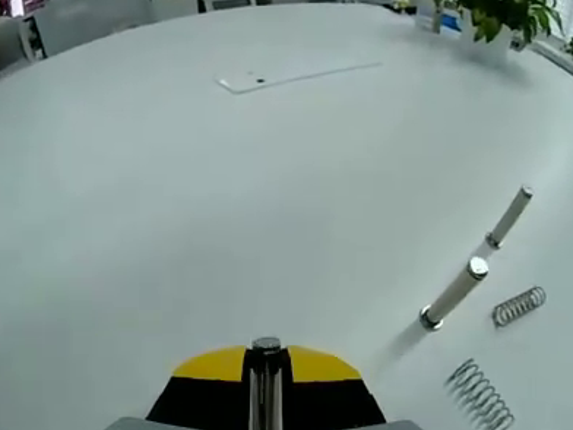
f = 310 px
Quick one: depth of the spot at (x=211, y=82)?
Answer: 0.389 metres.
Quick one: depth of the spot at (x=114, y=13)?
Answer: 0.783 metres.
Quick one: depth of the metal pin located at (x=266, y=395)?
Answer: 0.112 metres.
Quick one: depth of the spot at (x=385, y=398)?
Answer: 0.140 metres.
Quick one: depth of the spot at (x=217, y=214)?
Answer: 0.225 metres.
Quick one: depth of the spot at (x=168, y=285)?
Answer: 0.181 metres.
